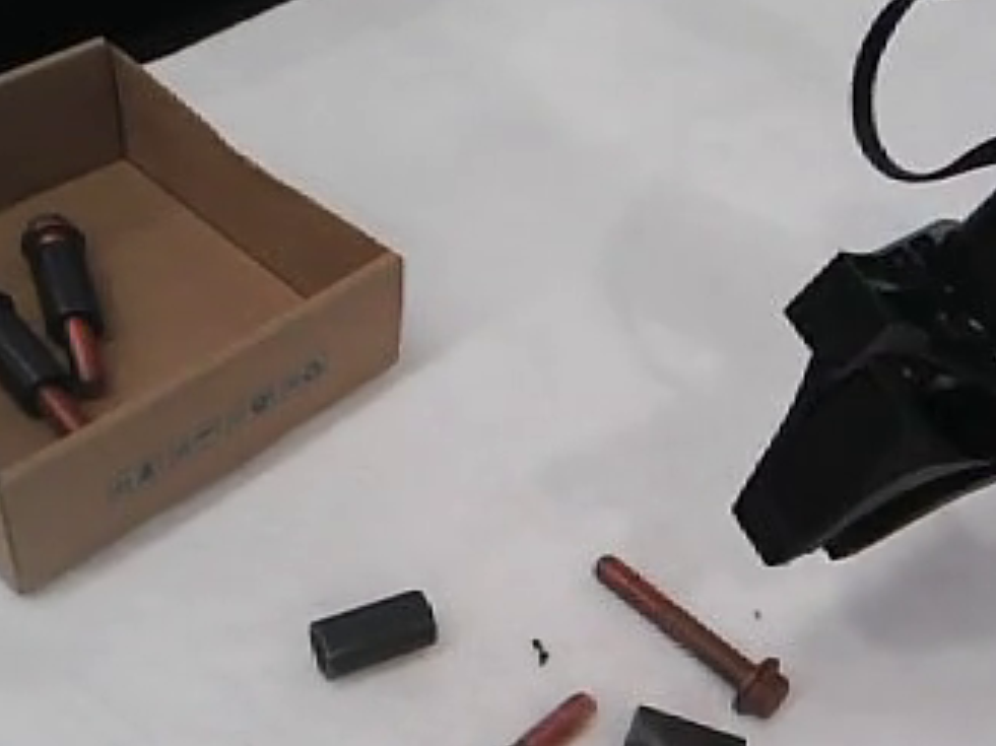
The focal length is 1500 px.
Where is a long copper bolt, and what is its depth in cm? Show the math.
Pixel: (759, 683)
Edges: (631, 566), (779, 707)
Size in pixels = sqrt((779 - 631)^2 + (707 - 566)^2) = 204 px
Real size: about 6.5 cm
Distance = focal length * real size / size in pixels = 1500 * 6.5 / 204 = 47.8 cm
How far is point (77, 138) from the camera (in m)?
0.538
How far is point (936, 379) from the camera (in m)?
0.353
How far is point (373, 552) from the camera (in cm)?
46.6
